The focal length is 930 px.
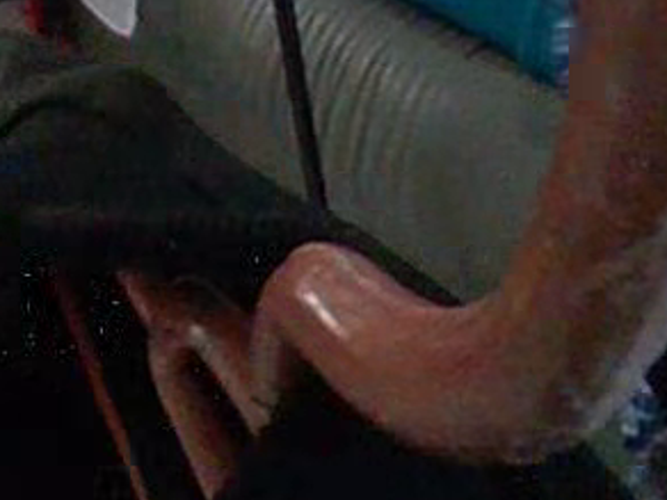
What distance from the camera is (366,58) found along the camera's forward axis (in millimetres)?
852

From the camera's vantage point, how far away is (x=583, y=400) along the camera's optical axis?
0.064 meters

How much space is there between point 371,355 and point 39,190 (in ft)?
0.125

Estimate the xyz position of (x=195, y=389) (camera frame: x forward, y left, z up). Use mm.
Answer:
(103, 15, -15)

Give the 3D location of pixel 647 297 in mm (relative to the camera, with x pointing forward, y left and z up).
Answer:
(59, -19, -3)

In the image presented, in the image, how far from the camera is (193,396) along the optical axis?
0.339ft

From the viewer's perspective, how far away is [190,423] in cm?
10.4

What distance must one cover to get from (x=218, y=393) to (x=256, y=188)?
0.90 inches

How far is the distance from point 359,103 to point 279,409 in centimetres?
79.5

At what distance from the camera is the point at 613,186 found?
56 millimetres

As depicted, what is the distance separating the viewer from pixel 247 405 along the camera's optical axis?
0.096 metres

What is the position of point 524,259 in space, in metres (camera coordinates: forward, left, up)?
(0.062, -0.012, 0.000)

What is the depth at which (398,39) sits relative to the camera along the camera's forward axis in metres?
0.840

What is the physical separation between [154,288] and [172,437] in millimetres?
21

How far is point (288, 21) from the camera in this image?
78.8cm

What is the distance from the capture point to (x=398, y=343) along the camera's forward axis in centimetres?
6.8

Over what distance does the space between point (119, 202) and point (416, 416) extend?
0.041 m
